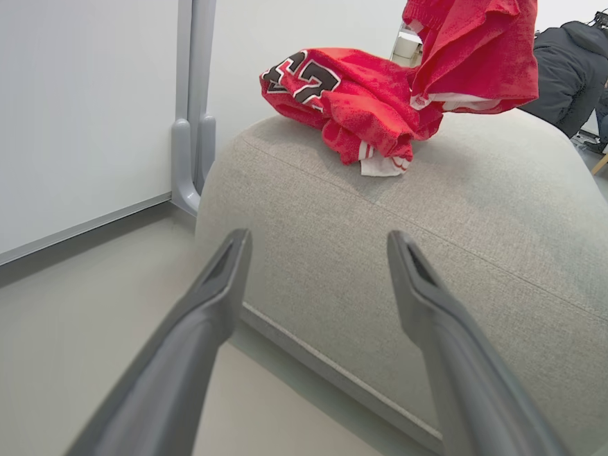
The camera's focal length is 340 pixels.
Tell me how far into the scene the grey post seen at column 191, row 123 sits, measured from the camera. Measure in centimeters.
69.7 cm from the camera.
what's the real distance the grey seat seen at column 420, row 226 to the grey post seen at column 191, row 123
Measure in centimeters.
I get 54.1 cm.
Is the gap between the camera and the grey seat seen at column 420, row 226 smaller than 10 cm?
nope
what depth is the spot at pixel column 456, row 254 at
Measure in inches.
That's 13.0 in.
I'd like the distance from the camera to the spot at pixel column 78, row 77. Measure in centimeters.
Maybe 47.5 cm.
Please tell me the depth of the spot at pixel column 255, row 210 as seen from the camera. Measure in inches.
It's 16.2 in away.
